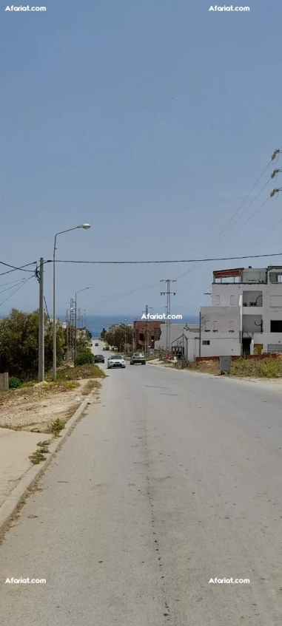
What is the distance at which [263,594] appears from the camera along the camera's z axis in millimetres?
4727

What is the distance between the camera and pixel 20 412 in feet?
59.6

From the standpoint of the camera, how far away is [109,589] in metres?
4.86

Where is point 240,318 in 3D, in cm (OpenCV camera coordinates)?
(1291, 76, 7844)

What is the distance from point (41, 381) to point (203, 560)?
24970 mm

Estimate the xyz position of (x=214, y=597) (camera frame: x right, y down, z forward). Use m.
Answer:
(0.57, 2.21, 4.71)

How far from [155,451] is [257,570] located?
5.70 metres

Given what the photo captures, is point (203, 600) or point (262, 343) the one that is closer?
point (203, 600)

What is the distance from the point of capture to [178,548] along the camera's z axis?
226 inches

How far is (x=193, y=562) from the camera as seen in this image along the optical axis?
5363mm

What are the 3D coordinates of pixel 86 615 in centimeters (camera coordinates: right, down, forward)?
(-40, 223, 447)

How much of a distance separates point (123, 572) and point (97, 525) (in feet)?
4.40

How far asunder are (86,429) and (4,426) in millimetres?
2031

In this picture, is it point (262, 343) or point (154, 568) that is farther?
point (262, 343)

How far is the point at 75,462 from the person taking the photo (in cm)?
1009

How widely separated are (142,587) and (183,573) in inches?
17.0

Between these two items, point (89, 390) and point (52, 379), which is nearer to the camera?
point (89, 390)

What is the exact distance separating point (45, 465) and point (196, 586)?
5.14m

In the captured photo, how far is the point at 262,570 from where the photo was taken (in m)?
5.15

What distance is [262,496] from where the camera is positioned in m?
7.54

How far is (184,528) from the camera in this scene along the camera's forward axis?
6.34 meters

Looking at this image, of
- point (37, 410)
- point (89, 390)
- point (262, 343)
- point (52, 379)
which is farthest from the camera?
point (262, 343)

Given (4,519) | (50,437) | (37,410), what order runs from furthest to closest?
(37,410) > (50,437) > (4,519)
